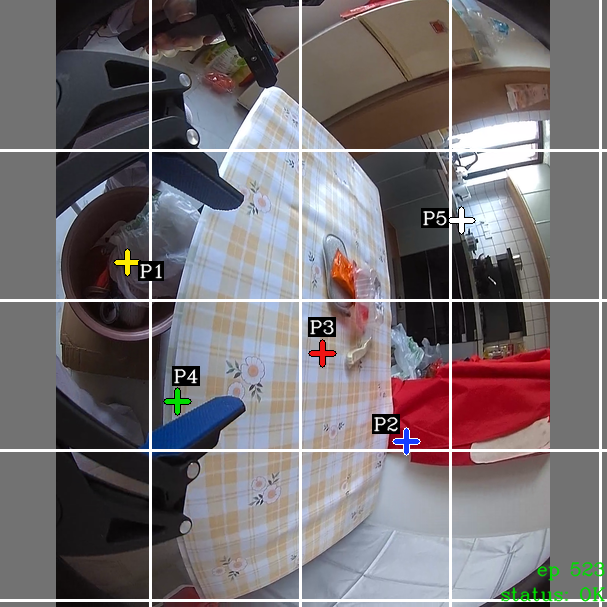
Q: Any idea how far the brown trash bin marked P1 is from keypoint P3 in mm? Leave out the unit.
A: 383
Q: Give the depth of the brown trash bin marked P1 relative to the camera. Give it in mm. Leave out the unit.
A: 305
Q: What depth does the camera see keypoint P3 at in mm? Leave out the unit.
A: 419
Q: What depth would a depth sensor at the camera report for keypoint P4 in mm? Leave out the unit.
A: 218
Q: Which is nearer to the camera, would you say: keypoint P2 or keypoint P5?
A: keypoint P2
